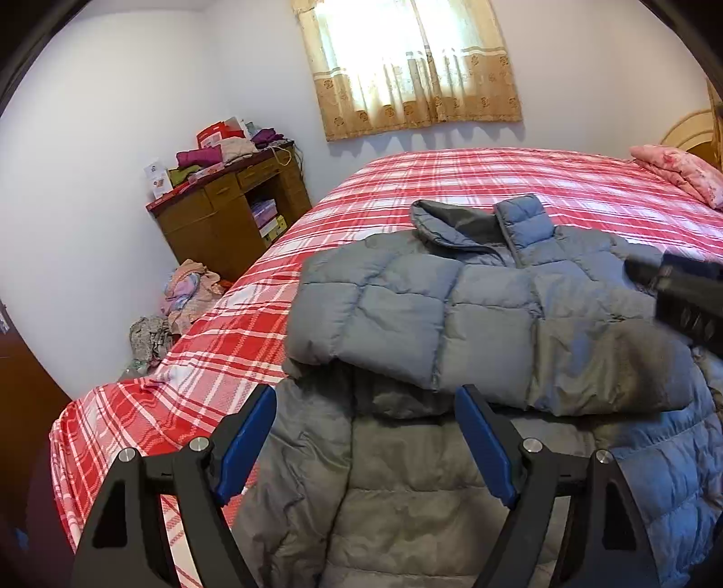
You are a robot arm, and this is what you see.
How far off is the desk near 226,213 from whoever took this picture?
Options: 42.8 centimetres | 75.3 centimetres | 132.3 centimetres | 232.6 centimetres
132.3 centimetres

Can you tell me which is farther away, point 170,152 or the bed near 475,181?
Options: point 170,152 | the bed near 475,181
point 170,152

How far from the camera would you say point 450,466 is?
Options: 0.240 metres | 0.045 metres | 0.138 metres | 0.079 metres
0.138 metres

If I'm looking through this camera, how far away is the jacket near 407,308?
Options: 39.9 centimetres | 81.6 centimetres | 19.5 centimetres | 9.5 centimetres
19.5 centimetres

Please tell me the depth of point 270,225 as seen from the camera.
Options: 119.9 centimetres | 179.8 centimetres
179.8 centimetres

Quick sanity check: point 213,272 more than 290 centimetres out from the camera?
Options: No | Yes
No

